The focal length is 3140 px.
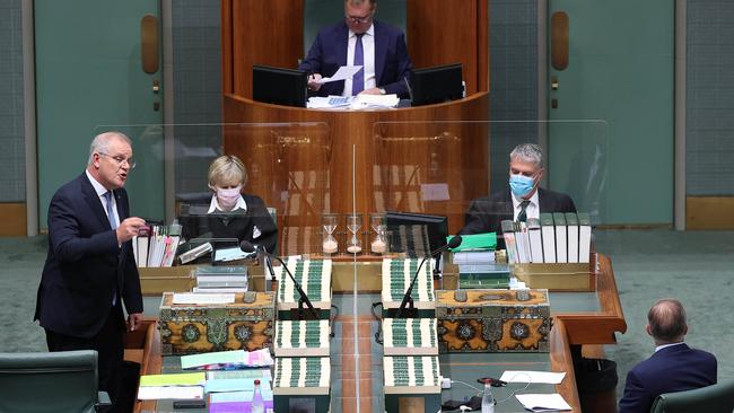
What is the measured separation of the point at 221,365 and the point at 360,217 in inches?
94.9

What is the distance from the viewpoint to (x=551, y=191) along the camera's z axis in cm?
1346

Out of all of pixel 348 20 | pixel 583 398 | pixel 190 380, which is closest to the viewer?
pixel 190 380

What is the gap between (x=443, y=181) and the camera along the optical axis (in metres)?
14.0

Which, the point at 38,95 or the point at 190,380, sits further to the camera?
the point at 38,95

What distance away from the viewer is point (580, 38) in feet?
66.6

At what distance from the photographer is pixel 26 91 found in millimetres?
20250

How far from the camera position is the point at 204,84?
20281 millimetres

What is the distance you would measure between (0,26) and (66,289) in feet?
28.2

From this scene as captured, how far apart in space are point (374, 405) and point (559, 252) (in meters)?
2.46

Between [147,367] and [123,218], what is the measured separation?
96 cm

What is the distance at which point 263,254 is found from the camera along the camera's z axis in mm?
12375

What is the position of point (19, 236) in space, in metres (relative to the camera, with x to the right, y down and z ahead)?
(-2.26, 0.19, 20.45)

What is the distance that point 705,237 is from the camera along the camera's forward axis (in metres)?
20.4

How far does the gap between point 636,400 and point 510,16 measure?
1002cm

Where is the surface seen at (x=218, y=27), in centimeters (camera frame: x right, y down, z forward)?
(-95, -115, 2019)

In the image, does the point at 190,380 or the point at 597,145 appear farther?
the point at 597,145

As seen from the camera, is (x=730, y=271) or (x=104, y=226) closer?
(x=104, y=226)

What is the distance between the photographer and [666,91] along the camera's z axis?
20.5 meters

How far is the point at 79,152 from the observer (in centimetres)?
2044

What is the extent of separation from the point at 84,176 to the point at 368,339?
1.25 meters

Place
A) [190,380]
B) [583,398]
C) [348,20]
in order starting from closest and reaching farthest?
[190,380], [583,398], [348,20]

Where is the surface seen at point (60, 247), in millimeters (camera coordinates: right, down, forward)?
(-1124, 151, 11516)
